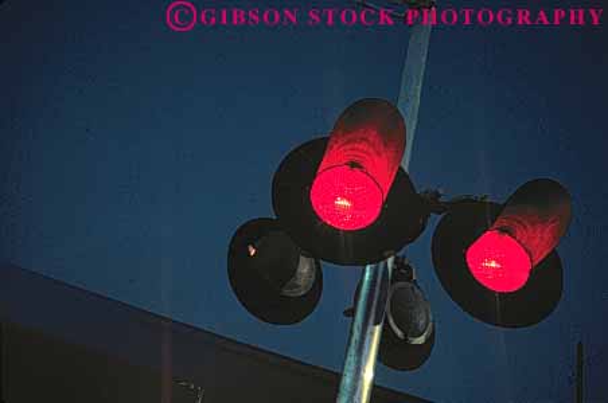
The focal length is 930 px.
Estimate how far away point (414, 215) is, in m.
3.600
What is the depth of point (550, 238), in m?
4.083
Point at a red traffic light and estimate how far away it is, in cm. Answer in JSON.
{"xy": [351, 190], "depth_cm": 336.1}
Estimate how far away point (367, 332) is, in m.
3.894
